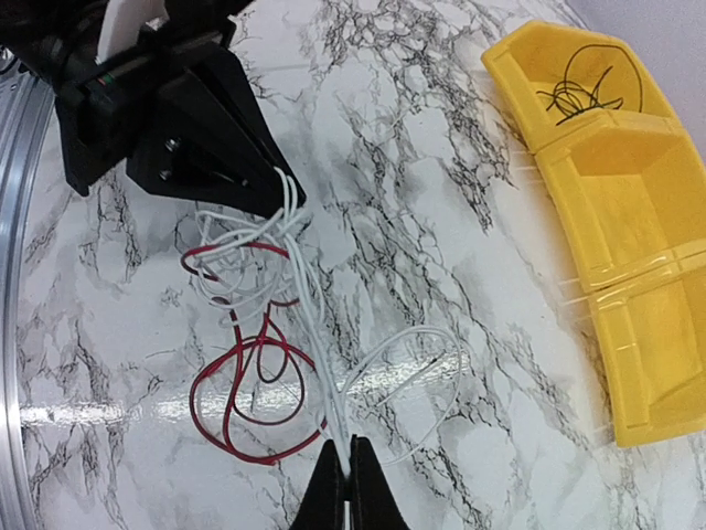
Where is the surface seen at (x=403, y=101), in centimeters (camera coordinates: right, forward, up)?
(5.3, 31.7, 14.4)

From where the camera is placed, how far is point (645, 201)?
1.008 ft

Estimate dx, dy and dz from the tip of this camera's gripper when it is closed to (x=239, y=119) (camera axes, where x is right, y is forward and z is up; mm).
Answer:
(-46, 60, 113)

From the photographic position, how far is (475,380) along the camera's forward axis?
0.24 metres

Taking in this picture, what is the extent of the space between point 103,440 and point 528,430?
29.8 centimetres

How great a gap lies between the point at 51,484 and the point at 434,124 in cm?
42.5

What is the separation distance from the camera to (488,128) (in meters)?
0.32

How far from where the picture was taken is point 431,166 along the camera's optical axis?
295 mm

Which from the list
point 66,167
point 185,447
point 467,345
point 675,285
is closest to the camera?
point 66,167

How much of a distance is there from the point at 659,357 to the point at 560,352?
4.68 inches

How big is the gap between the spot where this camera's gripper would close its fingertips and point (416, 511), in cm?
16.6

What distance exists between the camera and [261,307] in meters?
0.25

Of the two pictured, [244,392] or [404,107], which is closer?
[244,392]

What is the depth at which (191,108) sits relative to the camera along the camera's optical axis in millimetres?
132

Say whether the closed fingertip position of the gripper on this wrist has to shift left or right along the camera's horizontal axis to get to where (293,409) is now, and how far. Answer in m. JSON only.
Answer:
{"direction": "left", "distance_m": 0.033}

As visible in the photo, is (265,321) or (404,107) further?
(404,107)

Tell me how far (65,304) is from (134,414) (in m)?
0.10

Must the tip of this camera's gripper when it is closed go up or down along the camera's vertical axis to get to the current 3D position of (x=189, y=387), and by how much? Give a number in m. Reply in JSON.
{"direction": "down", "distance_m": 0.029}

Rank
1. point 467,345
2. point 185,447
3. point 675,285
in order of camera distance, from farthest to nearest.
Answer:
point 675,285
point 467,345
point 185,447

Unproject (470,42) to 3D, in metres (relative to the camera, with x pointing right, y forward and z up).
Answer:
(0.141, 0.361, 0.245)

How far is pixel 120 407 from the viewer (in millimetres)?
214

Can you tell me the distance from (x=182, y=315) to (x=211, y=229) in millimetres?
65

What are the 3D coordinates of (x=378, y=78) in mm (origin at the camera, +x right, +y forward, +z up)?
(33, 325, 170)

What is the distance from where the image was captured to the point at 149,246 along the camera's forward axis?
254 millimetres

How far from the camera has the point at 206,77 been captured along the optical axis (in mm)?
145

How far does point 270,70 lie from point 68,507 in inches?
15.81

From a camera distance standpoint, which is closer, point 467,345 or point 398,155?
point 467,345
